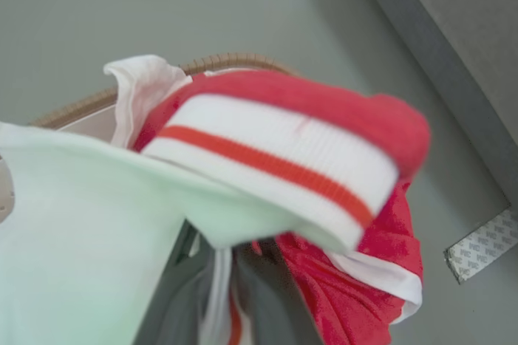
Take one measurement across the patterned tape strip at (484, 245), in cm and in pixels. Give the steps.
True size: about 4.3 cm
Opposite edges: (474, 230), (495, 260)
Size in the image = sqrt((495 - 474)^2 + (260 - 230)^2) = 37 px
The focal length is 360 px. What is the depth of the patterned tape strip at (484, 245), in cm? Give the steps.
Depth = focal length * true size / size in the image = 360 * 4.3 / 37 = 41.8 cm
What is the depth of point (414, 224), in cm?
43.1
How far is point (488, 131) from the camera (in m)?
0.390
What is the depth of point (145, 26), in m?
0.465
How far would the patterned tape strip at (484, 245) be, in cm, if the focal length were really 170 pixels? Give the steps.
Depth = focal length * true size / size in the image = 170 * 4.3 / 37 = 19.8 cm
